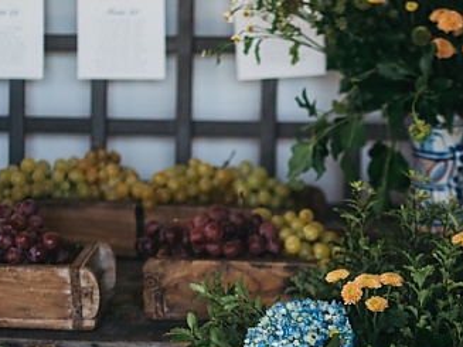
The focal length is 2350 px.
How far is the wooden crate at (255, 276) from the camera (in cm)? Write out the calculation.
Endpoints: (142, 266), (312, 266)
Actual size ≈ 25.5 cm
Apparent size = 312 - 142 = 170 px
Depth = focal length * actual size / apparent size = 2350 * 25.5 / 170 = 352.5 cm
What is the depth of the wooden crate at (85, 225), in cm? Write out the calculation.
Endpoints: (39, 213), (143, 218)
Actual size ≈ 16.9 cm
Apparent size = sqrt((143 - 39)^2 + (218 - 213)^2) = 104 px
Depth = focal length * actual size / apparent size = 2350 * 16.9 / 104 = 381.9 cm
